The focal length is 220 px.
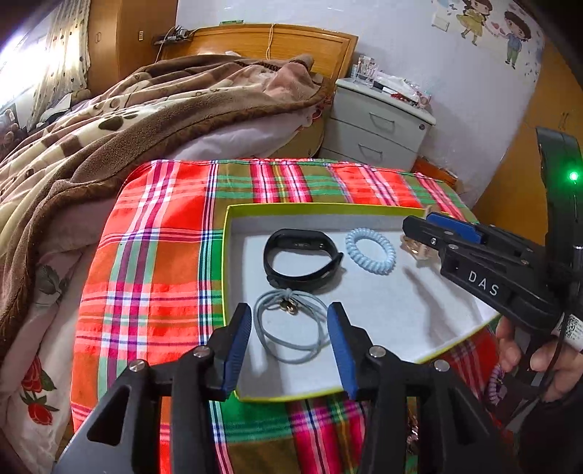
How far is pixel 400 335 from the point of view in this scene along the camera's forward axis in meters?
0.162

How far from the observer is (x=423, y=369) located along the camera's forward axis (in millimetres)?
66

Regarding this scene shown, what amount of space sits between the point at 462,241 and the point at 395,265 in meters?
0.096

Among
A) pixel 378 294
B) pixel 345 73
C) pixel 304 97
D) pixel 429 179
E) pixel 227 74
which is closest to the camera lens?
pixel 378 294

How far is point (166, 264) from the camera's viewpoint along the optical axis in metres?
0.169

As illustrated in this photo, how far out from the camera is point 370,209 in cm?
21.5

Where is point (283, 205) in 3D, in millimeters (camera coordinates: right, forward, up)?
(-4, 193, 39)

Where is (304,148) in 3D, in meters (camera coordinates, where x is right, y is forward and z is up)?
(0.059, 0.756, 0.372)

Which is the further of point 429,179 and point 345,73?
point 345,73

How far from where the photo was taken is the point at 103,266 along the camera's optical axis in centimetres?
15.3

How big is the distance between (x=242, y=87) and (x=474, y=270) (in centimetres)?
93.2

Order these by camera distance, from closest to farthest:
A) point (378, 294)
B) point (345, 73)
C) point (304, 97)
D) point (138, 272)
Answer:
point (138, 272)
point (378, 294)
point (304, 97)
point (345, 73)

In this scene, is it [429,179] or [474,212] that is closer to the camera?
[429,179]

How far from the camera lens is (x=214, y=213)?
0.695ft

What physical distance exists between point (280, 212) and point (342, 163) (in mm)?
183

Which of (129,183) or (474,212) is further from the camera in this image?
(474,212)

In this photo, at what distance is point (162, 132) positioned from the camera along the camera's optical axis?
326mm

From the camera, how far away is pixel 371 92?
0.621 metres

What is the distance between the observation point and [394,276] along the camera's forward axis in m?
0.199

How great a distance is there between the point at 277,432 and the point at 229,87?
961mm

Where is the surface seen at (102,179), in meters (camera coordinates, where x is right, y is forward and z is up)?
(-0.295, 0.251, 0.114)

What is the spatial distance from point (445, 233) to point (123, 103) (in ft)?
3.239

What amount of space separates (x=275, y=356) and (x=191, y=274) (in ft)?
0.303
